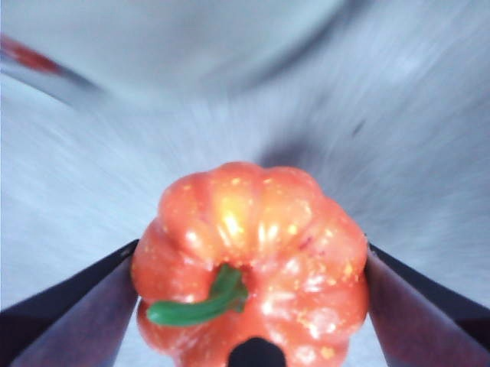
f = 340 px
the pumpkin separation from fingertips (inches): 1.4
